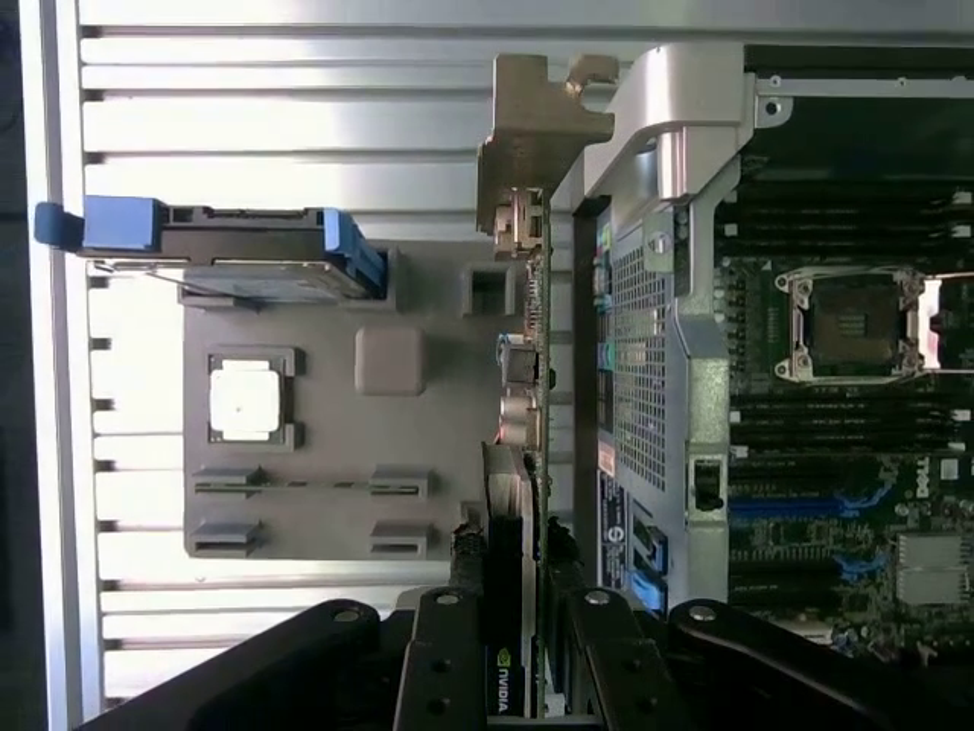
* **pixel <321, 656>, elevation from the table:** 30.5 centimetres
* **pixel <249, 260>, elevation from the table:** 15.6 centimetres
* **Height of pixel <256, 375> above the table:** 2.2 centimetres
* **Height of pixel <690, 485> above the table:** 16.4 centimetres
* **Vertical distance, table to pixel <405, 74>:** 0.0 centimetres
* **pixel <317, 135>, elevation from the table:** 0.0 centimetres
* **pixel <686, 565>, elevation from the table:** 16.4 centimetres
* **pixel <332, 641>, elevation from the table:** 30.3 centimetres
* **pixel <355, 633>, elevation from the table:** 30.0 centimetres
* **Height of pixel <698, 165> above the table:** 16.3 centimetres
